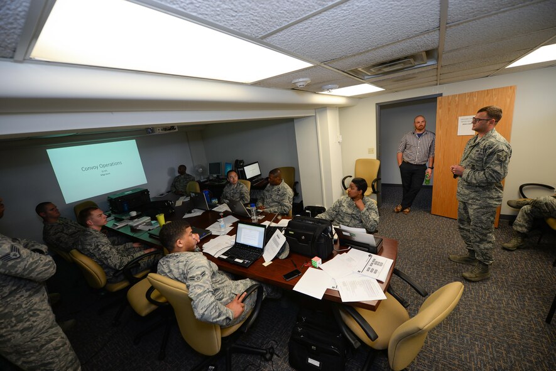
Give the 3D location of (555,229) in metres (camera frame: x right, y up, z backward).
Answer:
(3.10, -0.49, -2.45)

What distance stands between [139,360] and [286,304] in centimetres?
141

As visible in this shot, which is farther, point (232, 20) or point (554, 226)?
point (554, 226)

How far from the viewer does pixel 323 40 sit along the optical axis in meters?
1.08

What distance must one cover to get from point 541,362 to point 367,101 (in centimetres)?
400

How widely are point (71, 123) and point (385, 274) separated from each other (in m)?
2.41

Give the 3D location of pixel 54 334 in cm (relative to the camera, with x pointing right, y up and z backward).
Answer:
(-167, -111, -164)

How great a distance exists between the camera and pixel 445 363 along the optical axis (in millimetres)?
1654

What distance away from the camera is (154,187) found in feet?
17.4

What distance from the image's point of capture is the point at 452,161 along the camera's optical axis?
140 inches

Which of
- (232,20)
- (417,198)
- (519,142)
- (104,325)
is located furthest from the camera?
(417,198)

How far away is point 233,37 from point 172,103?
3.01 ft

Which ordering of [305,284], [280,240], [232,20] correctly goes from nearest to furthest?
[232,20]
[305,284]
[280,240]

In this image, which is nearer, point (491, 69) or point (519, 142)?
point (491, 69)

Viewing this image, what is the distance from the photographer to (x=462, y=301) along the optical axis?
215 cm

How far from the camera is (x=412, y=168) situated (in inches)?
159

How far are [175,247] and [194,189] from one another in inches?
127

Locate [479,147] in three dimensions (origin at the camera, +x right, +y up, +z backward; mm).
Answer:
(2072, 388, -2254)

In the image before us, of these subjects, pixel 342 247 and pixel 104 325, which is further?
pixel 104 325

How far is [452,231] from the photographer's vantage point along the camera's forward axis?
11.0 feet

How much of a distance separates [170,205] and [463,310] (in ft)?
12.3

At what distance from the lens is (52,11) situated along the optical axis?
63 centimetres

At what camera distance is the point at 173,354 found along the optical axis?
1.97 m
